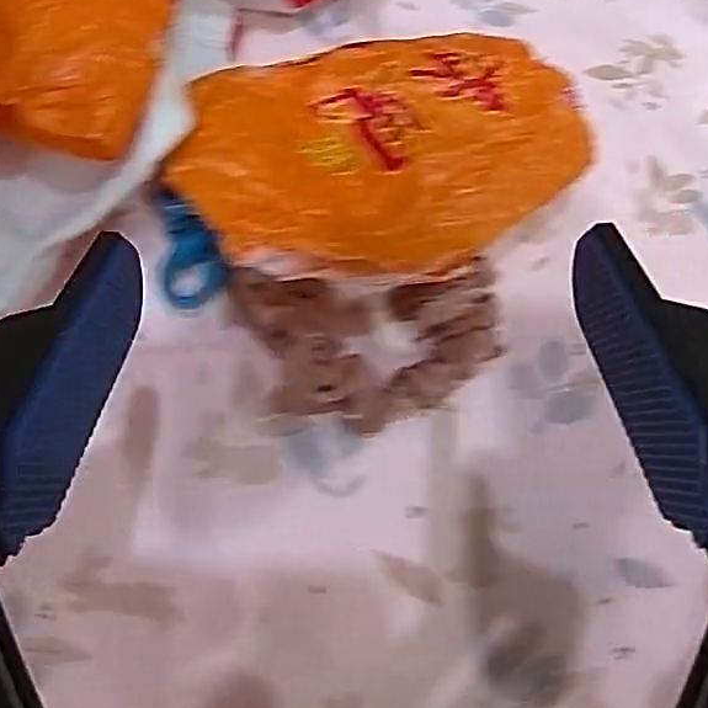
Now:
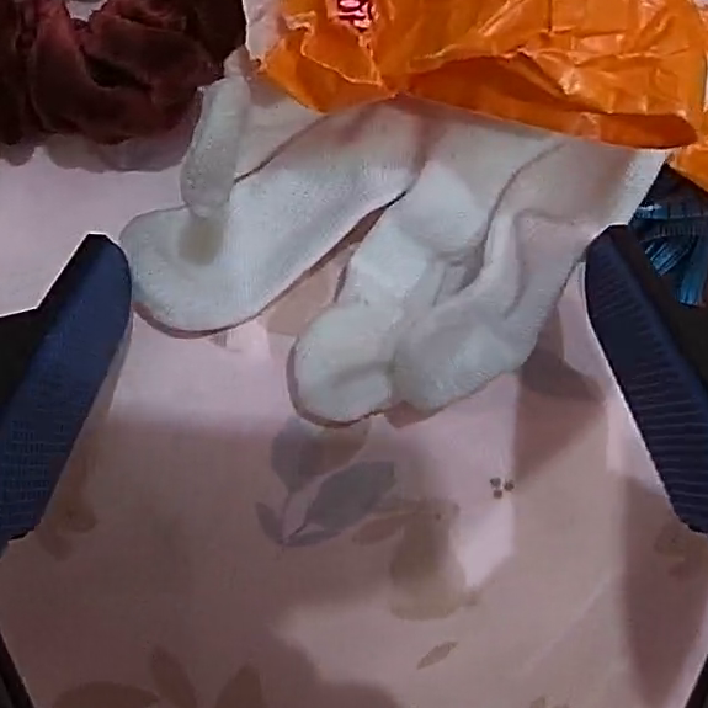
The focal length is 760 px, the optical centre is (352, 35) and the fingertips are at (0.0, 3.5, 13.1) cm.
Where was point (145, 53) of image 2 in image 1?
out of view
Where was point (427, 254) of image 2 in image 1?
[22, 232]
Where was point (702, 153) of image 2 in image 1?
[184, 170]
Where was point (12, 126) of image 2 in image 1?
out of view
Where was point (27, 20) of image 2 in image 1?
out of view
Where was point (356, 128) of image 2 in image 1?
out of view
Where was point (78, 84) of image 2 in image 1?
out of view
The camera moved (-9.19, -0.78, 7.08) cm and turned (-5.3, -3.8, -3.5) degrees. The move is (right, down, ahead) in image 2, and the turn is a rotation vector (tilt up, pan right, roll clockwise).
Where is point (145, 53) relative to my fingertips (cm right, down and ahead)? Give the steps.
In image 1: out of view, so can't triangulate
Depth by eye ≈ 12.9 cm
Right of the camera = (x - centre x) · depth / focal length = (145 - 352) · 12.9 / 760 = -3.5 cm
Down from the camera = (y - centre y) · depth / focal length = (53 - 35) · 12.9 / 760 = 0.3 cm
From the fingertips = (right, down, depth) - fingertips = (-3.5, 0.3, 12.9) - (0.0, 3.5, 13.1) = (-3.5, -3.2, -0.2) cm
Would the fingertips close on that exact spot? no
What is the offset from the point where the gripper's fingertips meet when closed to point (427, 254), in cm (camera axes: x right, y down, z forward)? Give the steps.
In image 1: (22, 232)
Lens distortion: too large to triangulate
Depth by eye ≈ 12.4 cm
Right of the camera = (x - centre x) · depth / focal length = (427 - 352) · 12.4 / 760 = 1.2 cm
Down from the camera = (y - centre y) · depth / focal length = (254 - 35) · 12.4 / 760 = 3.6 cm
From the fingertips = (right, down, depth) - fingertips = (1.2, 3.6, 12.4) - (0.0, 3.5, 13.1) = (1.2, 0.1, -0.7) cm
Would the fingertips close on that exact spot? yes
